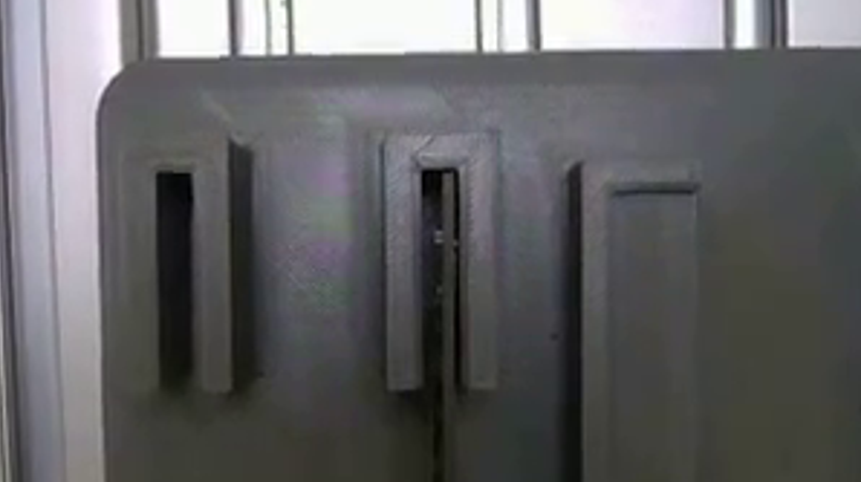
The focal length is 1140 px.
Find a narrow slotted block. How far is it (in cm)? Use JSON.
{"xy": [637, 209], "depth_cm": 16.7}
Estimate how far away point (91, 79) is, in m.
0.183
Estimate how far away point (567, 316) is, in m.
0.174
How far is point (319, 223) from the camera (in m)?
0.176
